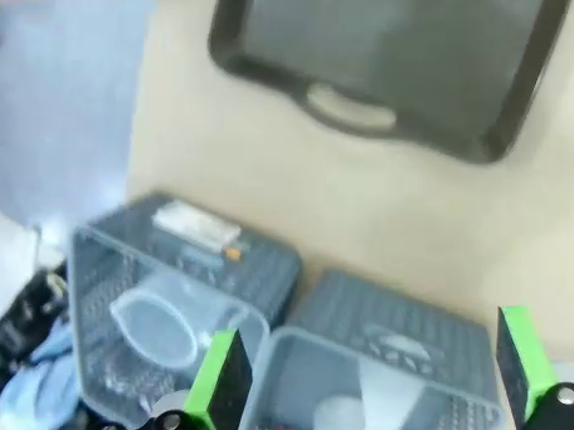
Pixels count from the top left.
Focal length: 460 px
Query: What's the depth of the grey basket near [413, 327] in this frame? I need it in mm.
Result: 423 mm.
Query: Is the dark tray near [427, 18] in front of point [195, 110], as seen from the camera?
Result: Yes.
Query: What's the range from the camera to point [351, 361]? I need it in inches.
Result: 20.6 in.
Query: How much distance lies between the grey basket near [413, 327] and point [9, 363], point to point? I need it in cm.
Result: 104.3 cm.
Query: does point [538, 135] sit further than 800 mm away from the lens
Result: No.
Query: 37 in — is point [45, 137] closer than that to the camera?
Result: No.
